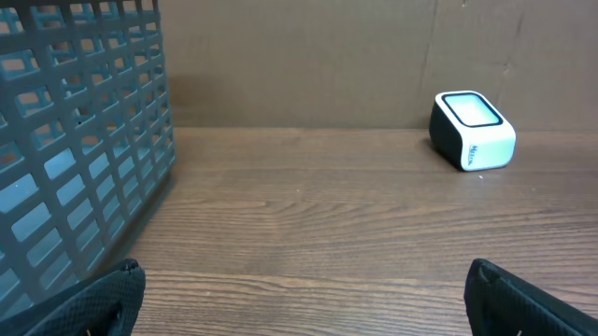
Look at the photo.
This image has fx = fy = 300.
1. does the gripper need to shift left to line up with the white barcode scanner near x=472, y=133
No.
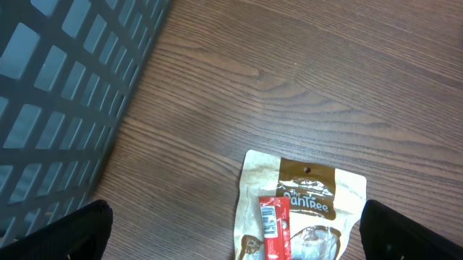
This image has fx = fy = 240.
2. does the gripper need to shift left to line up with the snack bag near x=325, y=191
No.
